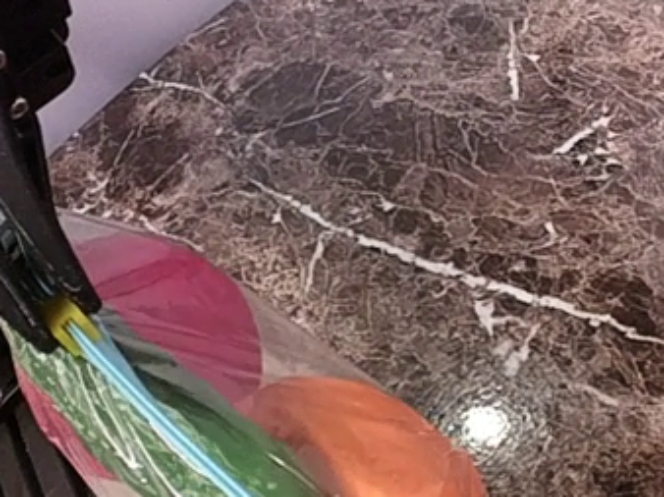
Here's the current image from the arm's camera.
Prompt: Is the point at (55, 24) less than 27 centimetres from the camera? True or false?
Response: true

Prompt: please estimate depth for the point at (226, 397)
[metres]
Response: 0.142 metres

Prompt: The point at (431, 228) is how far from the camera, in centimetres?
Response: 34.7 centimetres

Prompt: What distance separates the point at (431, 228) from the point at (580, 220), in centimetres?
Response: 7.8 centimetres

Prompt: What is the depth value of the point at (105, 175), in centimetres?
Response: 53.1 centimetres

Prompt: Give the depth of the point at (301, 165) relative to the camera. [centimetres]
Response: 42.5 centimetres

